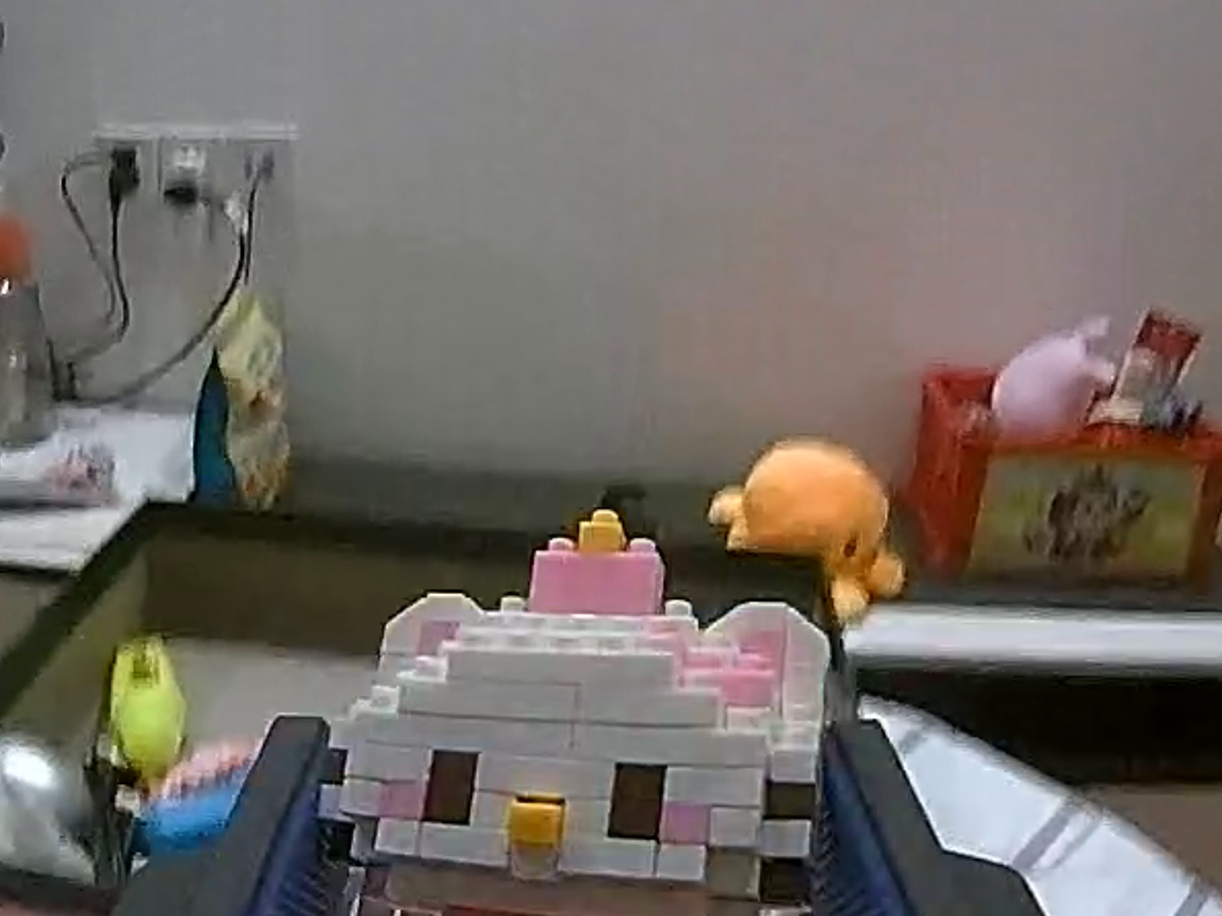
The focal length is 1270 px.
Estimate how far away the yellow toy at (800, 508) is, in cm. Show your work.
Actual size ≈ 18.0 cm
Edge pixels: (756, 460), (881, 596)
Size in the image = sqrt((881 - 756)^2 + (596 - 460)^2) = 185 px
Depth = focal length * actual size / size in the image = 1270 * 18.0 / 185 = 123.6 cm
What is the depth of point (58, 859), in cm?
30.9
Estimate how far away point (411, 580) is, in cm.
49.3
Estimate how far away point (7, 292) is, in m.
1.312
